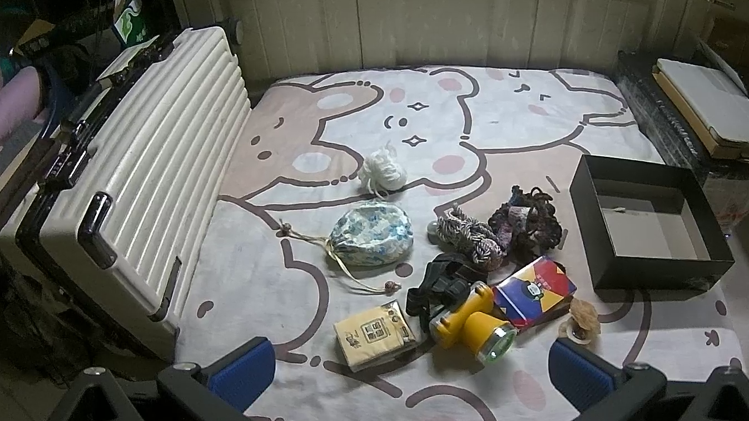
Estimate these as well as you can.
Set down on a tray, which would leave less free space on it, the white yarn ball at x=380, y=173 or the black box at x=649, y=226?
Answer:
The black box.
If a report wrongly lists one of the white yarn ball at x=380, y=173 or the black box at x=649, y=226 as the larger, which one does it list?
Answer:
The white yarn ball.
